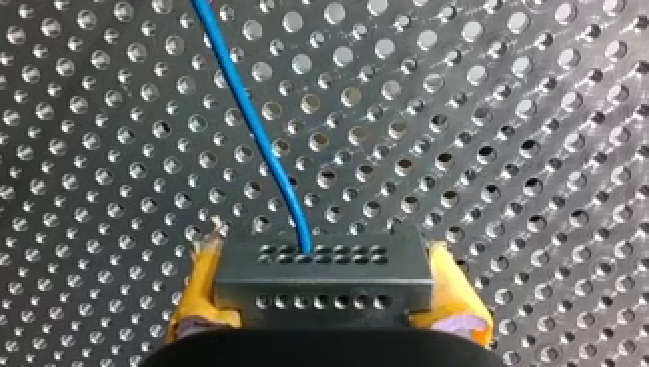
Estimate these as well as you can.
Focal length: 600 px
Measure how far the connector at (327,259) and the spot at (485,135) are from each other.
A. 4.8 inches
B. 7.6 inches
B
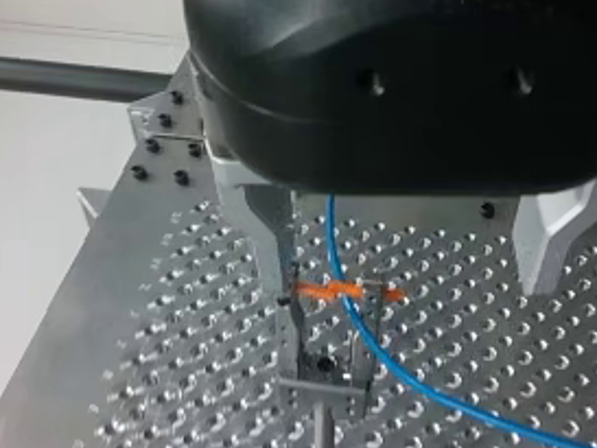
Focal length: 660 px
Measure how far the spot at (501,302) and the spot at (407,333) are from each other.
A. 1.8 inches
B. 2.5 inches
B
